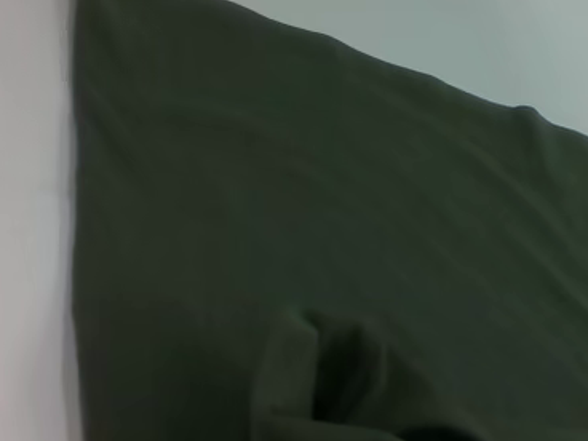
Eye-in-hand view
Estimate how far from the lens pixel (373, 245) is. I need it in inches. 15.5 inches.
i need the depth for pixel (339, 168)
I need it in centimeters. 42.5 centimeters.
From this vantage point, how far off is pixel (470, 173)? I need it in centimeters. 47.7 centimeters.
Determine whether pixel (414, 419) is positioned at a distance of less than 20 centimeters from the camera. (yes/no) No.
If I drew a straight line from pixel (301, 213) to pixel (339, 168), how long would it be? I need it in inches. 1.8 inches.
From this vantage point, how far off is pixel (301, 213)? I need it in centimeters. 38.6 centimeters.
